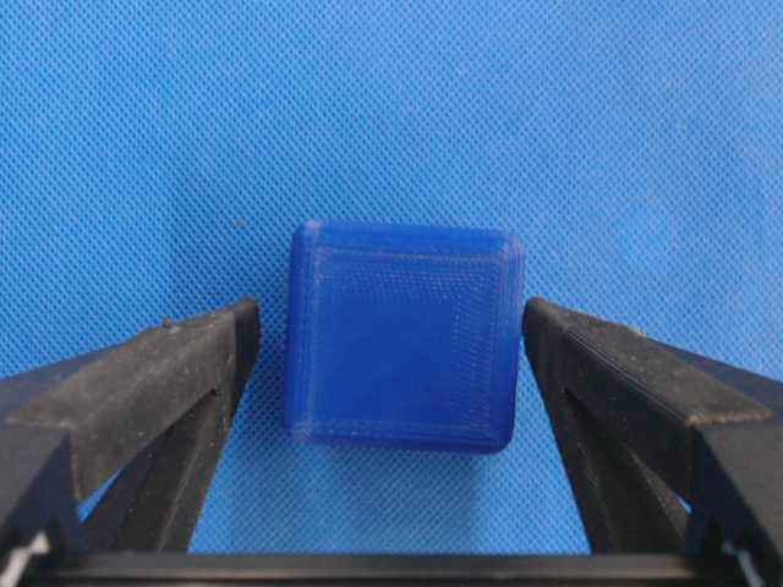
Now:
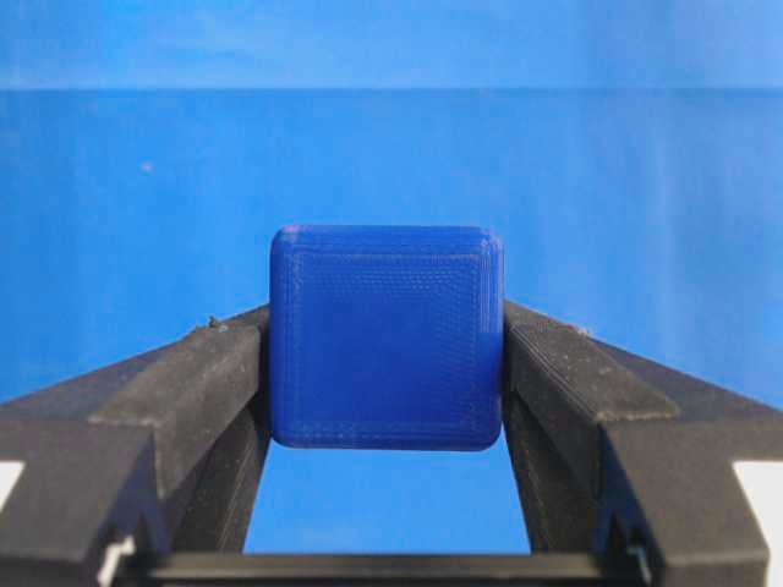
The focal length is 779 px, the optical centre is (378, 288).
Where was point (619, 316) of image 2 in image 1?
out of view
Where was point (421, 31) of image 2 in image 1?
out of view
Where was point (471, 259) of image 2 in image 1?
moved
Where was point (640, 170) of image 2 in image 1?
out of view
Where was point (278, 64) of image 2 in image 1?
out of view
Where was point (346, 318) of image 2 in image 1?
moved
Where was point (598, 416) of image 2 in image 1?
on the gripper
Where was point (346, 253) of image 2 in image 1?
moved
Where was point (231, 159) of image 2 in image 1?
out of view
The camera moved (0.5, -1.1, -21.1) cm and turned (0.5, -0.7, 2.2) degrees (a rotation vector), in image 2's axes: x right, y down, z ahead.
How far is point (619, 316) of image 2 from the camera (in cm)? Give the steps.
Same point in image 1: out of view, so can't triangulate
Depth ≈ 38.0 cm
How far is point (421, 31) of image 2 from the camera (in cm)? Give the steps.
Same point in image 1: out of view, so can't triangulate
Depth ≈ 37.5 cm
